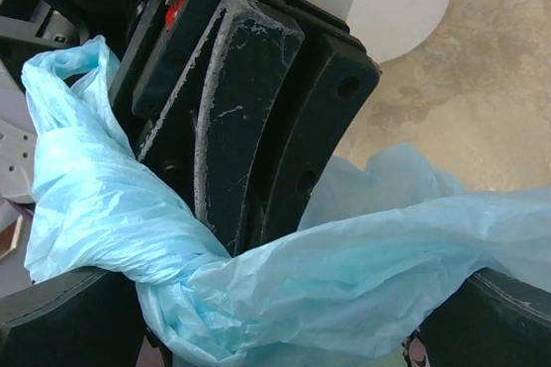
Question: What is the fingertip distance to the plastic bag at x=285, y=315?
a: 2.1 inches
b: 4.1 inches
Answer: a

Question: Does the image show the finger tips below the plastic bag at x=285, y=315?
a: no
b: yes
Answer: a

